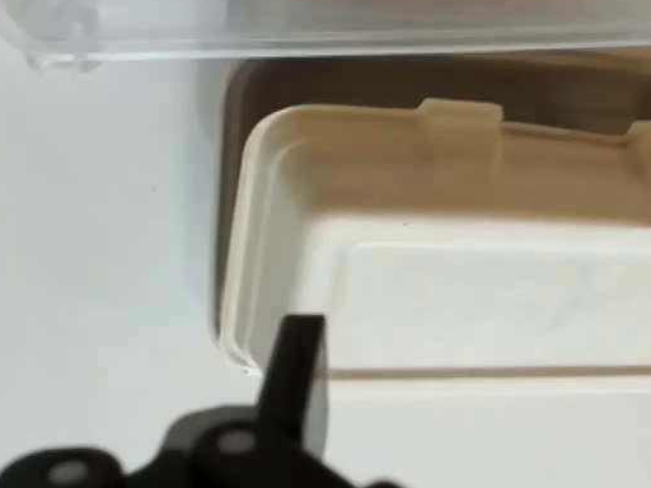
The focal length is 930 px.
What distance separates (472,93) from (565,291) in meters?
0.100

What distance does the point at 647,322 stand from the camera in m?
0.374

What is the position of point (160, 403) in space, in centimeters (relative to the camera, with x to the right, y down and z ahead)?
(-8.2, 8.1, 47.6)

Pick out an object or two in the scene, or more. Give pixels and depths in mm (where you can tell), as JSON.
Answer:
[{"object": "clear plastic bin", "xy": [151, 14]}, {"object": "lid", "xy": [519, 306], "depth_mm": 358}]

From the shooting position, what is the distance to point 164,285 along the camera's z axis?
1.452ft

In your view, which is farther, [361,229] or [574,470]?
[574,470]

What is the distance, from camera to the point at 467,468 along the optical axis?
1.764 ft

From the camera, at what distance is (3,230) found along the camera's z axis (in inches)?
16.41

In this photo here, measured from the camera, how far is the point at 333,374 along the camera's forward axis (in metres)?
0.372

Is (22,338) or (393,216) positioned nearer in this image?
(393,216)

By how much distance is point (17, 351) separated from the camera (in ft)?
1.467

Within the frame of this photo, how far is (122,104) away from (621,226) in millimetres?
209

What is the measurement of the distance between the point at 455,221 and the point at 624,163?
7.2cm

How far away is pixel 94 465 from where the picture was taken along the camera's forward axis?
4.37 inches

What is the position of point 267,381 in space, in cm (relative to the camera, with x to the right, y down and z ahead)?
(-0.8, 2.0, 13.3)

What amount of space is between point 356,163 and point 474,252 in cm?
5.5

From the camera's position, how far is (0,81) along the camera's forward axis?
15.18 inches

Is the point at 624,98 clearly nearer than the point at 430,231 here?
No
